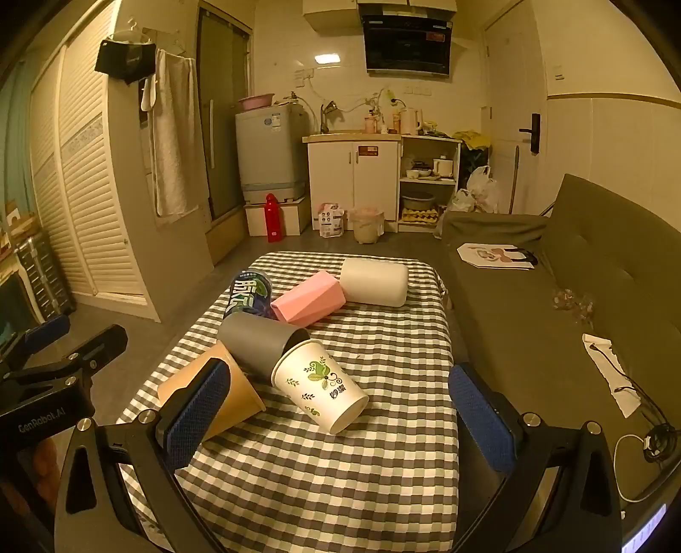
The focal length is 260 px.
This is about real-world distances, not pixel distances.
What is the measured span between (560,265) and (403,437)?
41.53 inches

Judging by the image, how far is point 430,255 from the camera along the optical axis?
172.6cm

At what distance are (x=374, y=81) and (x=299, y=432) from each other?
2.512m

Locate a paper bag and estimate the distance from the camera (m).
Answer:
(496, 257), 0.984 m

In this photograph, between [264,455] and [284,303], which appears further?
[284,303]

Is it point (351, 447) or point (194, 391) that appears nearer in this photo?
point (194, 391)

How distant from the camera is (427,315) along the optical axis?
15.53 inches

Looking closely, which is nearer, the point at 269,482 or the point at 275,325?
the point at 269,482

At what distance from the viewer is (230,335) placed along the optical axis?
28.6 centimetres

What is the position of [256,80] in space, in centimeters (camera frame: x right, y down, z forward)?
(-81.4, -198.4, 186.4)

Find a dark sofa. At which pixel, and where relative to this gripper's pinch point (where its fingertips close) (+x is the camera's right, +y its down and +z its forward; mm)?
(553, 306), offset (745, 39, 561)

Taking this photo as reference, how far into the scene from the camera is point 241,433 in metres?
0.232

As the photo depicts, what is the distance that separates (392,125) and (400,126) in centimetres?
11.1

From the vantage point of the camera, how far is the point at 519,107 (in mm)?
1139

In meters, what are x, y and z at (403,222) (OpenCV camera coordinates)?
(0.515, -0.512, 2.049)

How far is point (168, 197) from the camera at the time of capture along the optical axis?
1.123 metres

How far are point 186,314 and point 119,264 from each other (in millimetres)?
491

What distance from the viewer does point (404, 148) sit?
193.4 centimetres

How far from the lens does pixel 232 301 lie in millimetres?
331

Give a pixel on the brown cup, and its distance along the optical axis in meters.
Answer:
[238, 396], 0.215 meters
